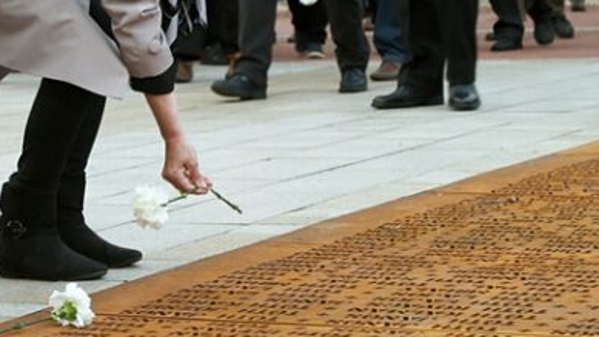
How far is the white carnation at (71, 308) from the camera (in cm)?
464.5
